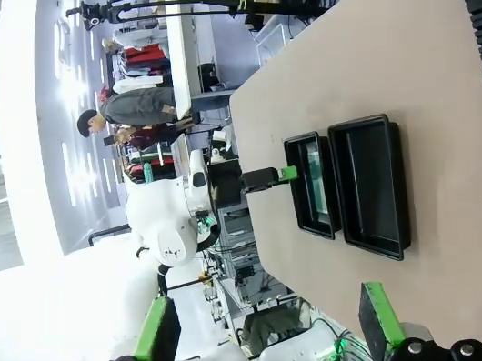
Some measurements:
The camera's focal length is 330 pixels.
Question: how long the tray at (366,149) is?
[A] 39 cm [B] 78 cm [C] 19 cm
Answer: C

